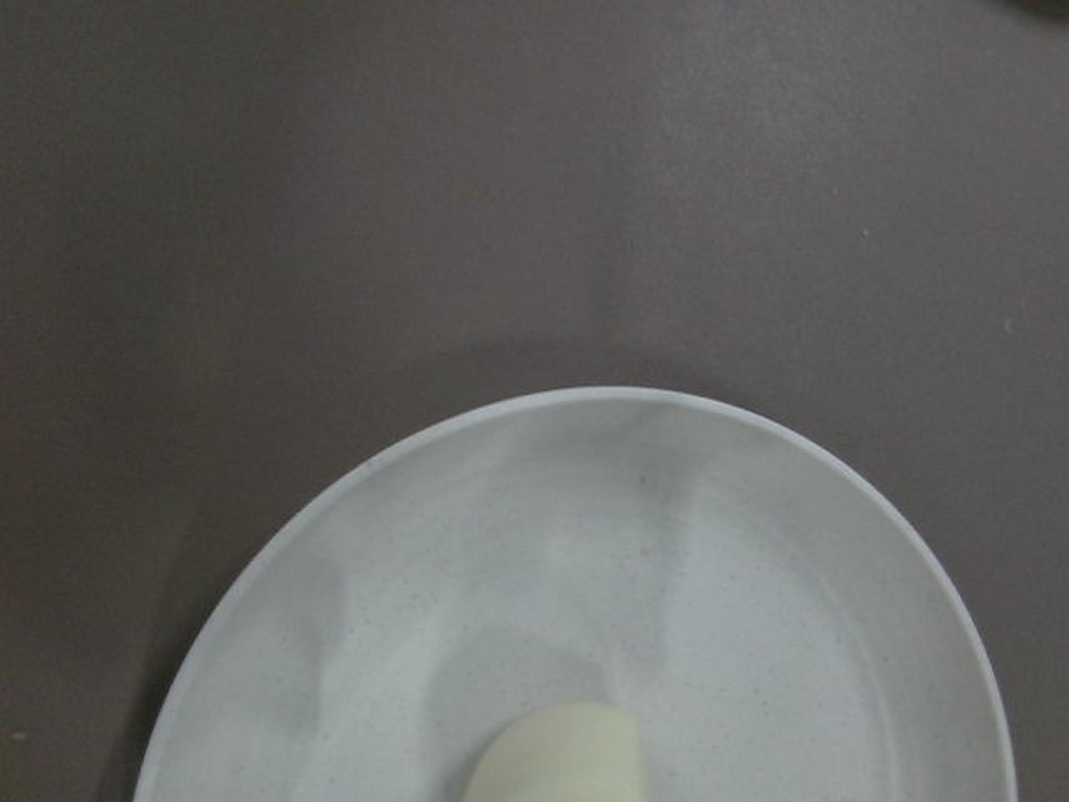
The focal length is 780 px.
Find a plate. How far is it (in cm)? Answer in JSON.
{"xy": [652, 552], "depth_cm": 19.3}
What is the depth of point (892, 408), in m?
0.218
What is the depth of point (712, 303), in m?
0.210
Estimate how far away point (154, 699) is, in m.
0.174
